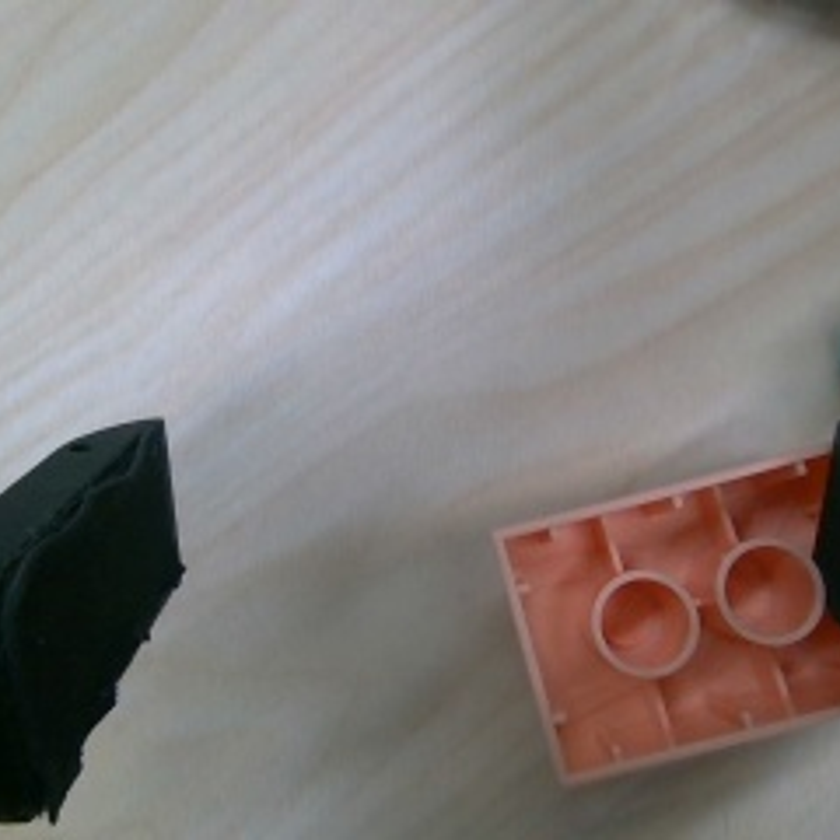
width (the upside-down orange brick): 0.04 metres.
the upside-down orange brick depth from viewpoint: 0.10 metres.
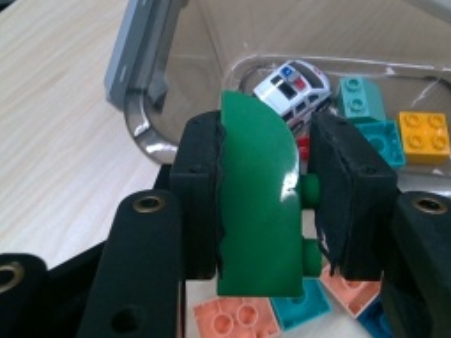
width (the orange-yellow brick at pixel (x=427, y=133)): 0.03 metres.
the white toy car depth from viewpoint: 0.27 metres.
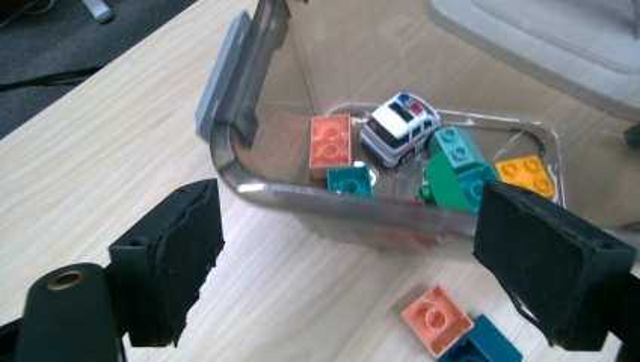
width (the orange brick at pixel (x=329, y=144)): 0.03 metres.
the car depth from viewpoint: 0.24 metres.
